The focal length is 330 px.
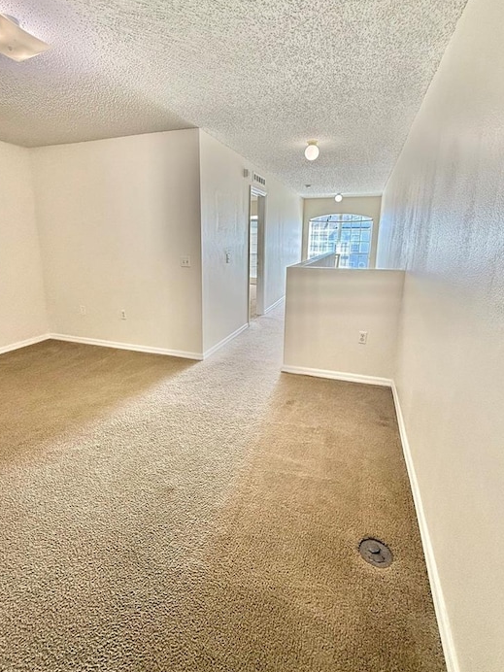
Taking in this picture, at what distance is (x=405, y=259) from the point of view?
3.01 m

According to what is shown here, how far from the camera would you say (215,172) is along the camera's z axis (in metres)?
3.56

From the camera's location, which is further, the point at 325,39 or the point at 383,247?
the point at 383,247

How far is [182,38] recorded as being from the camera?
165 centimetres

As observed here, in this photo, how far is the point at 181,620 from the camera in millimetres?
1268

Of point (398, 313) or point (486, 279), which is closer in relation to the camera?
point (486, 279)

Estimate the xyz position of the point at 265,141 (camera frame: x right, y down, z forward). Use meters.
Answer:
(0.15, -2.26, 3.58)

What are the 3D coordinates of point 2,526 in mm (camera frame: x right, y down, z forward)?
(-1217, 913, 1599)

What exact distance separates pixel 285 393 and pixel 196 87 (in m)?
2.59

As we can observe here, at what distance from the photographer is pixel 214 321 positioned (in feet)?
13.0

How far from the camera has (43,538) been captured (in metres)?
1.55

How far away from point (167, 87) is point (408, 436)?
296cm

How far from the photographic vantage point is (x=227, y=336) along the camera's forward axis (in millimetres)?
4425

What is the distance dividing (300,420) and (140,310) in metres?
2.35

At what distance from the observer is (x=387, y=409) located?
9.20ft

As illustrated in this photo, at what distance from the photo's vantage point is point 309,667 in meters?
1.16

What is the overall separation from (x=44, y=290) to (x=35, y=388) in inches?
74.5

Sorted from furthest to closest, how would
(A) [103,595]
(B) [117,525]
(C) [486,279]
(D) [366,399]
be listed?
(D) [366,399] → (B) [117,525] → (A) [103,595] → (C) [486,279]

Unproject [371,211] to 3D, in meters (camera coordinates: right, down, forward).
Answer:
(3.07, -3.30, 8.40)

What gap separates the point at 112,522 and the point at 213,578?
0.59 m

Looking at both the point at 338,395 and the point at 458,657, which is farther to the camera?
the point at 338,395

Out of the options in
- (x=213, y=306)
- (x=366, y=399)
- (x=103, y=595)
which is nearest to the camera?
(x=103, y=595)

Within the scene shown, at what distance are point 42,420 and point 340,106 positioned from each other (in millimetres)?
3525
